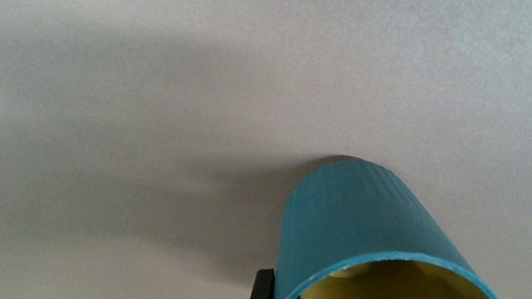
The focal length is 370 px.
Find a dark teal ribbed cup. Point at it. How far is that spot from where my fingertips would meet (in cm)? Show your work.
Where the fingertips would meet: at (279, 288), depth: about 16.4 cm
Dark teal ribbed cup: at (352, 215), depth: about 13.3 cm
Ahead = object depth - fingertip depth = 13.3 - 16.4 = -3.1 cm
Right of the fingertips: about 2.9 cm
Down from the fingertips: about -3.8 cm
Distance = sqrt(ahead^2 + right^2 + down^2) = sqrt((-3.1)^2 + 2.9^2 + (-3.8)^2) = 5.7 cm
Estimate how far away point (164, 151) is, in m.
0.201
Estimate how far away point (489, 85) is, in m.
0.190
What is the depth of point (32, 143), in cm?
20.1
